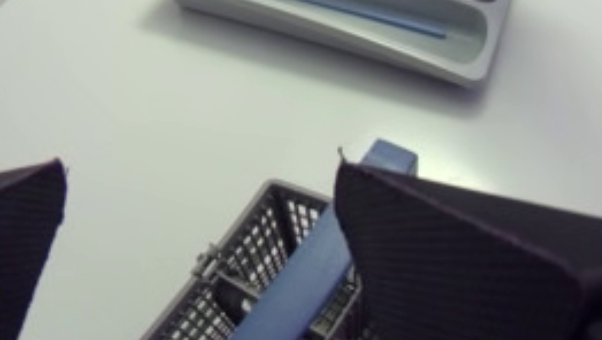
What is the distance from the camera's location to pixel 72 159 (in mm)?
451

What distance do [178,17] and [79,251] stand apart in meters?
0.279

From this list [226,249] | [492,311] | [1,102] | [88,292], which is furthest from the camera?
[1,102]

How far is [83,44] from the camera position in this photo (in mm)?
532

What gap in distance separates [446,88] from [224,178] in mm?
207

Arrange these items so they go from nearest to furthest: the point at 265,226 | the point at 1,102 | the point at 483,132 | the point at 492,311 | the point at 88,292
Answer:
the point at 492,311, the point at 265,226, the point at 88,292, the point at 483,132, the point at 1,102

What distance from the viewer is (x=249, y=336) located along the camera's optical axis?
0.462 ft

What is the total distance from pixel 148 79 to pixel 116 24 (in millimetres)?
107

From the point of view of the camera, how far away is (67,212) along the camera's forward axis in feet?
1.382

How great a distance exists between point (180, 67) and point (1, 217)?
1.458 feet

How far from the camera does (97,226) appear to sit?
0.412 m

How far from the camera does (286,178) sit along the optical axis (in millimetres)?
420

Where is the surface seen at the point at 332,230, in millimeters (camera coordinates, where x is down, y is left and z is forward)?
(19, -10, 158)

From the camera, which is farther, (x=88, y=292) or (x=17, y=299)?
(x=88, y=292)

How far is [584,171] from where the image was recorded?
0.384 m

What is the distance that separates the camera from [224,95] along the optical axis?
47.0 cm

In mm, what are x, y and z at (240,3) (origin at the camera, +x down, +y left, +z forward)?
(-154, 55, 464)

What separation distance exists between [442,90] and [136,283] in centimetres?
29.9

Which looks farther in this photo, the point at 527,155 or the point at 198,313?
the point at 527,155

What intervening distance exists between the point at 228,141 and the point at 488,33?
0.811 ft

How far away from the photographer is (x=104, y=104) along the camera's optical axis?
48.2 cm

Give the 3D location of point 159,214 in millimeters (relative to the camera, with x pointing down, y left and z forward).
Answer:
(38, 113, 413)

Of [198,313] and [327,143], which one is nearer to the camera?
[198,313]
